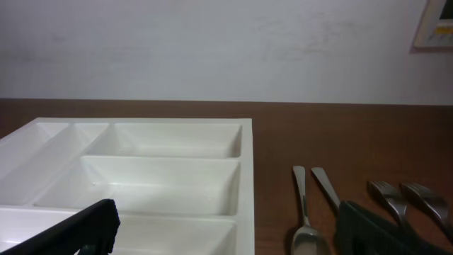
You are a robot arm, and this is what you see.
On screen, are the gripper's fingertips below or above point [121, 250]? Above.
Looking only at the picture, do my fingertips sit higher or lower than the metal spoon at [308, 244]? Higher.
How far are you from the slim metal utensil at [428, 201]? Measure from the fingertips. 33.4 cm.
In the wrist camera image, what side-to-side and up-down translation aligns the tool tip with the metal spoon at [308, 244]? Right by 9.5 cm, then down by 15.8 cm.
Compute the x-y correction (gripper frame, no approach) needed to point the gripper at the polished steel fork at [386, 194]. Right by 21.7 cm, then down by 14.0 cm.
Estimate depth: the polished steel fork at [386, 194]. 30.7 cm.
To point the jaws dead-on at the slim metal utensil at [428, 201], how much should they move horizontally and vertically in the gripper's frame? Right by 26.1 cm, then down by 13.8 cm.
